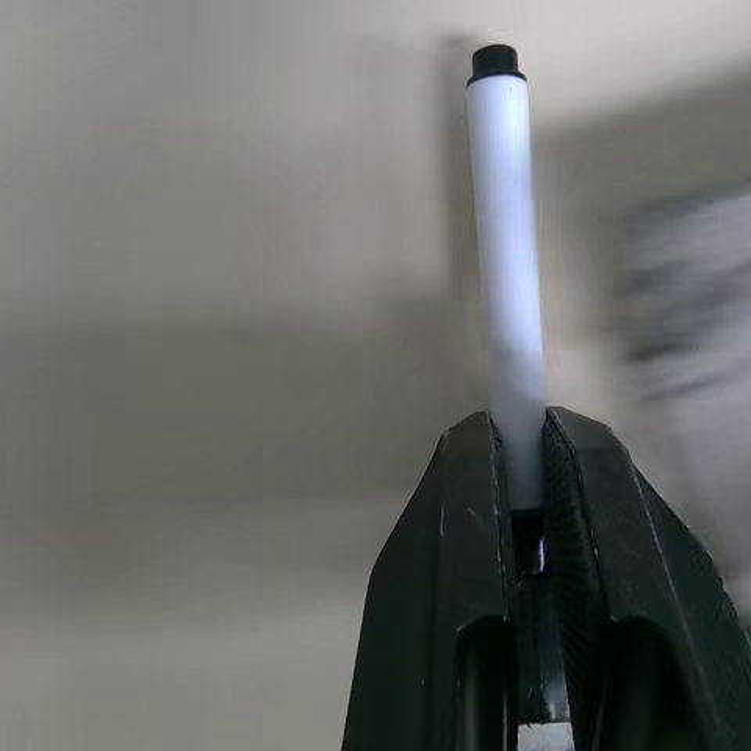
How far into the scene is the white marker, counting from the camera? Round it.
9 centimeters.

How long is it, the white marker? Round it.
7 centimeters or so.

